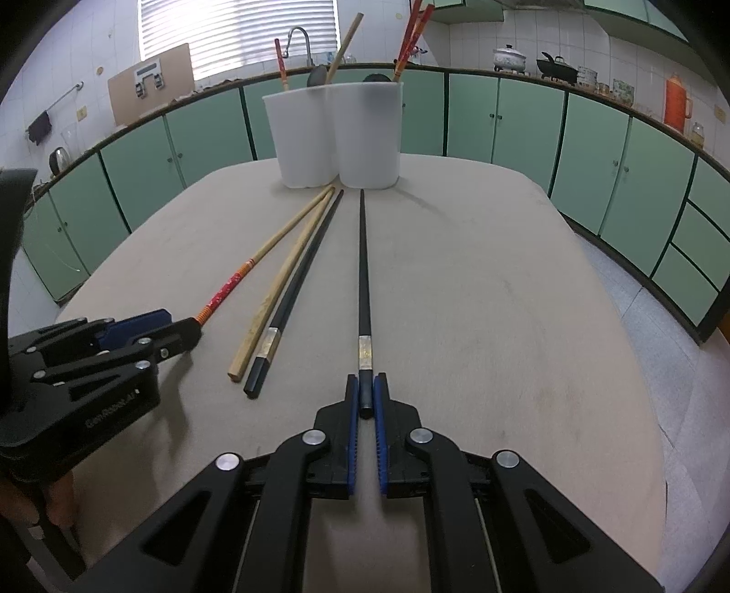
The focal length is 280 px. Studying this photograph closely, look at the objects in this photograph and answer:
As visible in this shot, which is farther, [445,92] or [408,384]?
[445,92]

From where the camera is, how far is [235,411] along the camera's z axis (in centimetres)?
12.0

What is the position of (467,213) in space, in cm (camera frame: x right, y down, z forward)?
(9.7, -9.2, 24.1)

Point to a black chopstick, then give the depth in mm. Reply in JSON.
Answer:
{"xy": [363, 273], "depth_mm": 181}

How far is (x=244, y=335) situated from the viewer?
0.505ft

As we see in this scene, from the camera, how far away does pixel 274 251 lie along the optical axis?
21.4cm

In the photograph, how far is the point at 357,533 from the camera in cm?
8.1

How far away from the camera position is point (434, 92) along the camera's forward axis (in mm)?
1481

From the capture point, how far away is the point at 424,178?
31.0cm

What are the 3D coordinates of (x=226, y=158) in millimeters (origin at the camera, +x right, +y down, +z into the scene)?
(-772, -843, 1251)

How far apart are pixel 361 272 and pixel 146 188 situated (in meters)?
1.662

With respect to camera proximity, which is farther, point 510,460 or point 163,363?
point 163,363

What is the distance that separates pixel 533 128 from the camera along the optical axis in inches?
43.38

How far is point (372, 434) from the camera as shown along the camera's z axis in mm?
112

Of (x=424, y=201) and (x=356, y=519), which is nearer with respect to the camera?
(x=356, y=519)

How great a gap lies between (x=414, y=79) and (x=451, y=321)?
6.500 ft

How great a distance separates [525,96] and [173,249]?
175.2cm

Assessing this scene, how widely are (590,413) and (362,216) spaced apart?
22.5 cm
